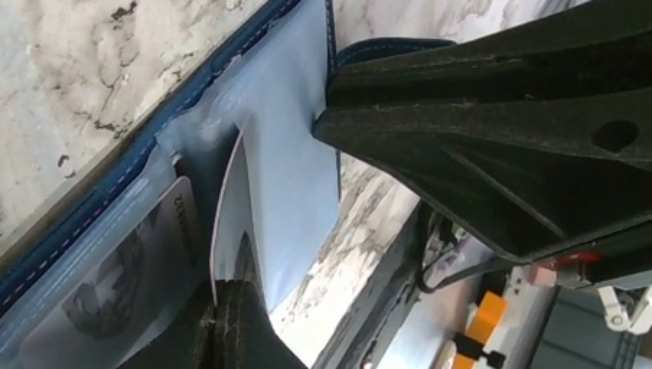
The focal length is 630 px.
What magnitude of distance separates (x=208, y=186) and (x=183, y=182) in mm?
10

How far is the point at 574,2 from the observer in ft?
2.34

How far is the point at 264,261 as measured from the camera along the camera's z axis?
0.619 ft

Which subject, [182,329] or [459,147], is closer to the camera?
[182,329]

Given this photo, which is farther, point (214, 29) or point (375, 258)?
point (375, 258)

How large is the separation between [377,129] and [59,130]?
0.10 metres

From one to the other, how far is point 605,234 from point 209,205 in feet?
0.35

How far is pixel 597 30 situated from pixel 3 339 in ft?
0.51

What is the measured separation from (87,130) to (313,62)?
8.2 cm

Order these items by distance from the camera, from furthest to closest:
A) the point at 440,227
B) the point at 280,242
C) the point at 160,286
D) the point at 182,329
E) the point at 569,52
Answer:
the point at 440,227 > the point at 280,242 > the point at 569,52 > the point at 160,286 > the point at 182,329

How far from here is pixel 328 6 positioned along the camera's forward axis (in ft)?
0.62

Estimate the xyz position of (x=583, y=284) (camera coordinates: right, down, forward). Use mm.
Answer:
(78, 31, 200)

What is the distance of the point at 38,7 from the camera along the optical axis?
0.328 feet

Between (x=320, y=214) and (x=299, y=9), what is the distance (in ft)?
0.24

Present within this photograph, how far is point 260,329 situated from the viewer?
0.349 ft

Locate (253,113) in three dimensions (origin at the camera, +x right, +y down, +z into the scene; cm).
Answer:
(-1.9, -1.8, 16.0)

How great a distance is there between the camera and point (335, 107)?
7.60 inches

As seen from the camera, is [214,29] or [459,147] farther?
[459,147]

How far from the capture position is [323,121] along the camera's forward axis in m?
0.19

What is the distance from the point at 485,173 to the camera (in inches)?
7.32

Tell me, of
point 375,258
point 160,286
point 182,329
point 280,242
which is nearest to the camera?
point 182,329

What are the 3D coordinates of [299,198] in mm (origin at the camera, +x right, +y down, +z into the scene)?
(-9, 4, 198)

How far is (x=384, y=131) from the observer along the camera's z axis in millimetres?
182
